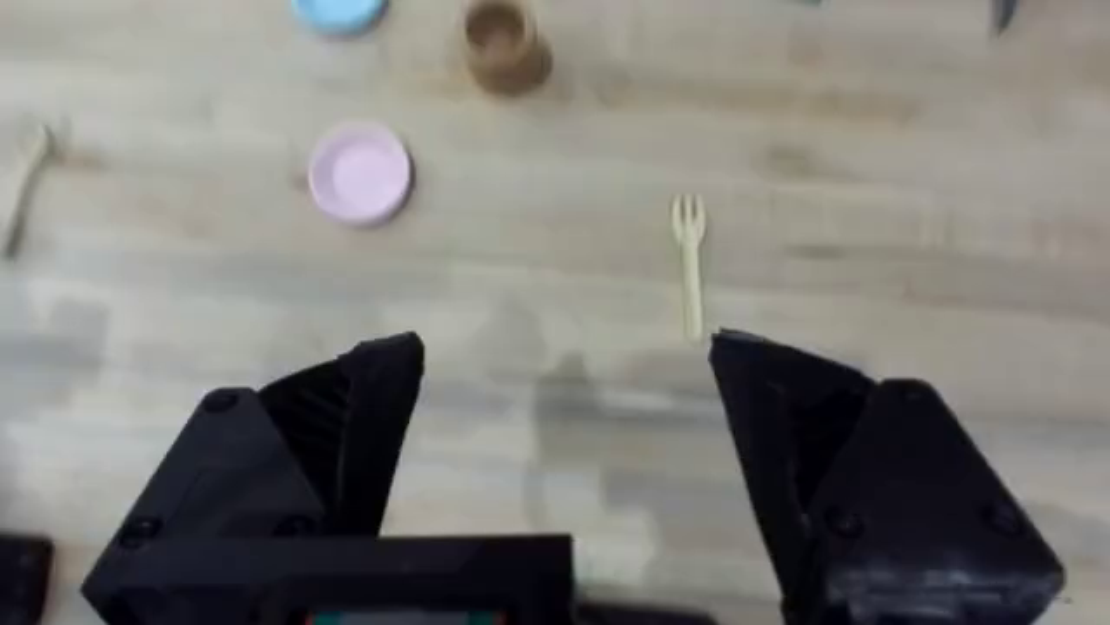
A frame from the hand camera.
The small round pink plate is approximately 8.0 cm in width.
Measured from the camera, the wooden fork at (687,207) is 49.0 cm away.
